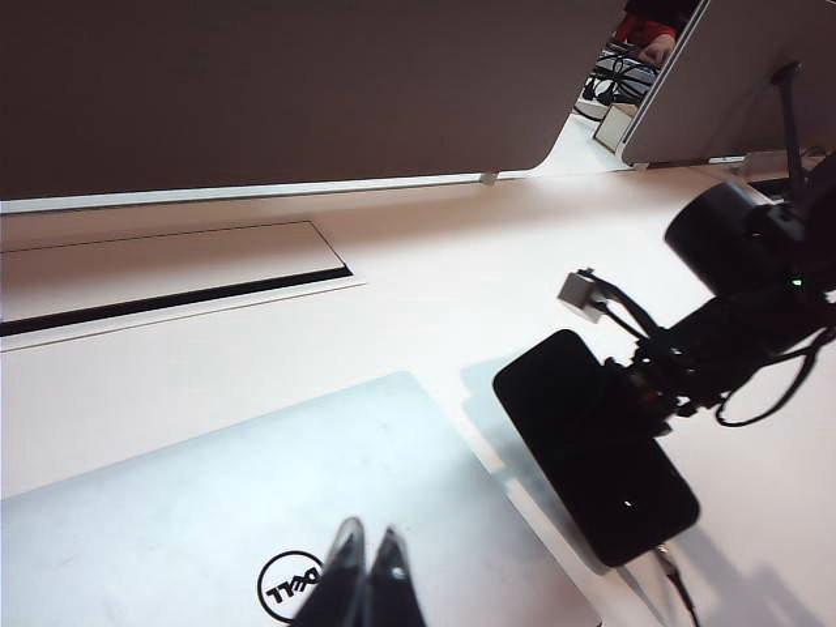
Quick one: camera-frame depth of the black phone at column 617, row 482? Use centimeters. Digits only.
41.3

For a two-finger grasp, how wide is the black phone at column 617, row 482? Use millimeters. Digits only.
69

